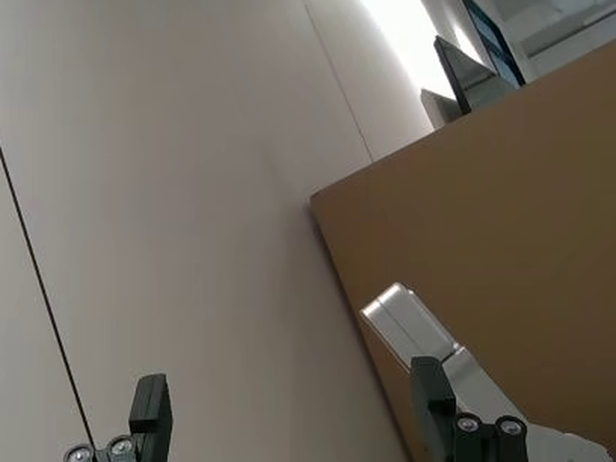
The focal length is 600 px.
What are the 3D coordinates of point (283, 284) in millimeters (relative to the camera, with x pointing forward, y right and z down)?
(929, -40, 82)

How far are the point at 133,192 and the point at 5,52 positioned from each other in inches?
8.58

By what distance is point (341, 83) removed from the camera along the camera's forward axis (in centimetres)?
141.2

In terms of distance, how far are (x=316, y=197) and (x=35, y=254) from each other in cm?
57.2

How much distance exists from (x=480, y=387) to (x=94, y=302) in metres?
0.463

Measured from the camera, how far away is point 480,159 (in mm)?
923

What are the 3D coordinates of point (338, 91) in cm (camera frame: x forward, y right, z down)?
(140.8, 7.2, -33.3)

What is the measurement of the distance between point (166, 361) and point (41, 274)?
0.584 ft

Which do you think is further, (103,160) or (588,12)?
(588,12)

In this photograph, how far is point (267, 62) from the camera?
1.169 m

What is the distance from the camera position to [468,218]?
36.95 inches

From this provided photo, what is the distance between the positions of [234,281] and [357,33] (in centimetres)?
105.7

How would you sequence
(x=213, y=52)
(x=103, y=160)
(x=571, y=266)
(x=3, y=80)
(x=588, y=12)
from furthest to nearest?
(x=588, y=12) → (x=213, y=52) → (x=571, y=266) → (x=103, y=160) → (x=3, y=80)

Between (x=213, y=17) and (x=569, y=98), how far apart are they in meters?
0.616

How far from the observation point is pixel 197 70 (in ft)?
3.109

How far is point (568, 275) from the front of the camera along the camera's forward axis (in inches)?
34.47

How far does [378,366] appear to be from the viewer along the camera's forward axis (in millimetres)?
1054

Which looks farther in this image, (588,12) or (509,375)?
(588,12)

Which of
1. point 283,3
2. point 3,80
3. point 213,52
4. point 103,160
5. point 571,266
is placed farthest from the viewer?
point 283,3

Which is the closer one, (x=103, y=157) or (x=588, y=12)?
(x=103, y=157)

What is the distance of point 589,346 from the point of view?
871 mm

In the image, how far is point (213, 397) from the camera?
28.34 inches

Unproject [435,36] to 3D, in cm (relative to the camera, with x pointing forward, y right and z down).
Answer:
(234.4, 50.2, -76.9)
